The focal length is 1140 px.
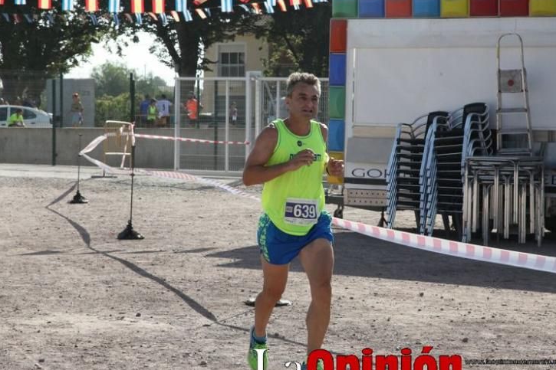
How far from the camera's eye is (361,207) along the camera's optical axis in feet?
49.6

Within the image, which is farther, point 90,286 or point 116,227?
point 116,227

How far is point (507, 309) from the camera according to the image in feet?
29.9

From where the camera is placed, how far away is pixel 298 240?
6.52 meters

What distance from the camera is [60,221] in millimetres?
15618

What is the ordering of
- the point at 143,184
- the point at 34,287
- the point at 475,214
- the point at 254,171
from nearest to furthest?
the point at 254,171 < the point at 34,287 < the point at 475,214 < the point at 143,184

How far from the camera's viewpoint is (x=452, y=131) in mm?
14133

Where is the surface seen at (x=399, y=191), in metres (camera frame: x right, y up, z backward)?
(1.55, -0.08, -14.50)

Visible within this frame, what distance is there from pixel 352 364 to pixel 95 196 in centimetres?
1353

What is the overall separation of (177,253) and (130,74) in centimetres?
1881

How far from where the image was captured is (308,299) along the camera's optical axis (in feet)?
30.8

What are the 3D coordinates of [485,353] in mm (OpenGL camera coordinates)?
(1332, -1081, -7313)

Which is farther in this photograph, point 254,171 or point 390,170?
point 390,170

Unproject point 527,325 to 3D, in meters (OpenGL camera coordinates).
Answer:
(1.83, -1.03, -8.38)

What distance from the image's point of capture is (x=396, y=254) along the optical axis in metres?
12.8

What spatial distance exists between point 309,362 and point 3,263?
19.2 feet

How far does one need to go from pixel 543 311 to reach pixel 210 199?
1124cm

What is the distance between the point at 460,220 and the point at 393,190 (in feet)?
3.00

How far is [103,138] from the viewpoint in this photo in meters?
19.3

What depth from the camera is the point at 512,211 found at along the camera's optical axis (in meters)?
13.7

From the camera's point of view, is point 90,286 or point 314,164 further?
point 90,286

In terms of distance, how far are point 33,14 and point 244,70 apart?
46.0 ft

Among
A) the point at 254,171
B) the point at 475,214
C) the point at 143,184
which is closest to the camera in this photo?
the point at 254,171
